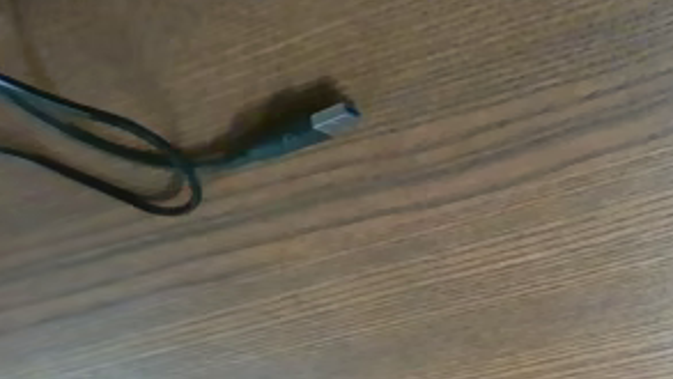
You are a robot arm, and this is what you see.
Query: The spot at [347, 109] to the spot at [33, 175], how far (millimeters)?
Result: About 128 millimeters, straight-line.
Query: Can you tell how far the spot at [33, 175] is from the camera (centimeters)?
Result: 29.6 centimeters or so.
